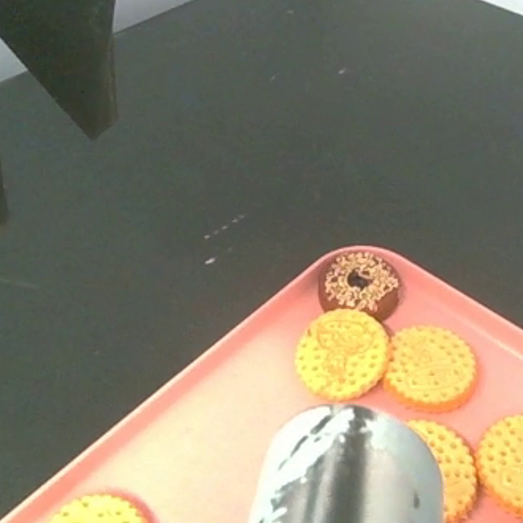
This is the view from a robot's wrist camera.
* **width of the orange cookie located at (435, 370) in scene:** 4.1 cm
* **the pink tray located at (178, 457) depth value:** 31.3 cm
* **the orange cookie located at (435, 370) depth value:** 33.6 cm
